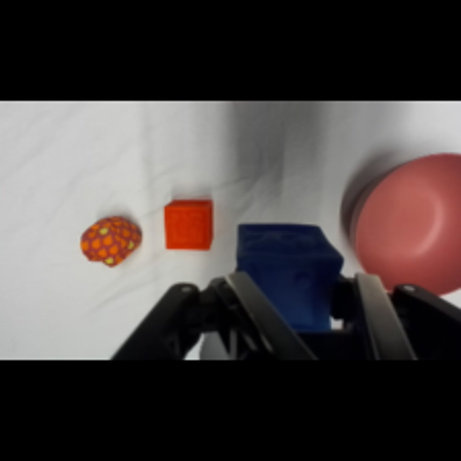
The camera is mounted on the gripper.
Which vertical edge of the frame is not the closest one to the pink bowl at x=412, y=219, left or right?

left

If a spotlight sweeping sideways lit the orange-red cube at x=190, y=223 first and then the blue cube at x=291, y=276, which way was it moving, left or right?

right

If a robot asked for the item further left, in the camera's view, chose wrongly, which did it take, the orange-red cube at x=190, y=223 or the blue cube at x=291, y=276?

the blue cube

